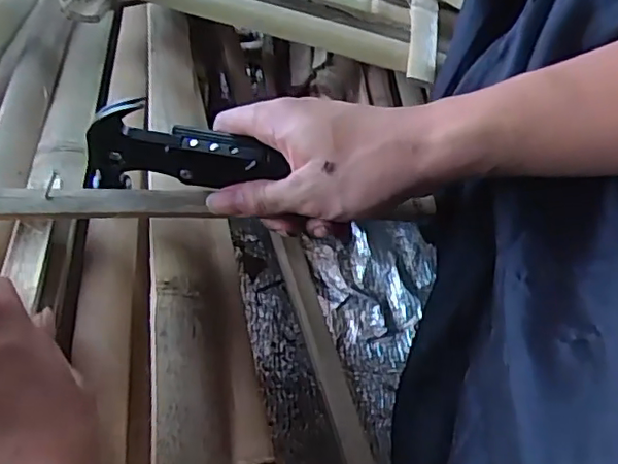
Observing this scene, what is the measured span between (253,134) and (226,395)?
0.141 meters

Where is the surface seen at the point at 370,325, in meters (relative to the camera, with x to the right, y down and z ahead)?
(0.045, 0.069, 0.451)

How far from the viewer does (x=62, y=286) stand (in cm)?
31.3

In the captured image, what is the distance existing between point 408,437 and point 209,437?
0.479ft

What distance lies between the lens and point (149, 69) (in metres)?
0.447

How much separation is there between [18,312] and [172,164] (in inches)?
5.43

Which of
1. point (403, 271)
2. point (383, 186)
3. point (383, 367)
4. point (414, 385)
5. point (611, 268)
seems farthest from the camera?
point (403, 271)

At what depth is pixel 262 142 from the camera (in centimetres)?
34.1

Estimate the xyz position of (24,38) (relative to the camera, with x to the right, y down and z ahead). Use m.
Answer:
(-0.206, -0.140, 0.439)

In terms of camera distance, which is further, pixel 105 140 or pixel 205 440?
pixel 105 140

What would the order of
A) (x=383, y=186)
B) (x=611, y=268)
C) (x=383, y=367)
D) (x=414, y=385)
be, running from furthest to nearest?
1. (x=383, y=367)
2. (x=414, y=385)
3. (x=383, y=186)
4. (x=611, y=268)

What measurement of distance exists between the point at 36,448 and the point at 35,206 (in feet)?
0.525

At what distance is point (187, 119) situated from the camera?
42.6 cm

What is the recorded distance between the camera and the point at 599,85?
0.275 m

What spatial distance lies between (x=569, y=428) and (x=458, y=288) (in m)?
0.142

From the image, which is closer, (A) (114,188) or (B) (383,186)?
(B) (383,186)

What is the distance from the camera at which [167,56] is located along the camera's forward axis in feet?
1.521

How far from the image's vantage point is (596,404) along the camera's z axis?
0.221m

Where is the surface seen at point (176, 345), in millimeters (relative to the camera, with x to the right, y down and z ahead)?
(-65, 56, 298)

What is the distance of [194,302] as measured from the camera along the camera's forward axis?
1.044ft

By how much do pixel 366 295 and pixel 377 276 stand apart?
0.020m

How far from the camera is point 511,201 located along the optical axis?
0.318 m

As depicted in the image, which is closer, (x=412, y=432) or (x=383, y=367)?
(x=412, y=432)
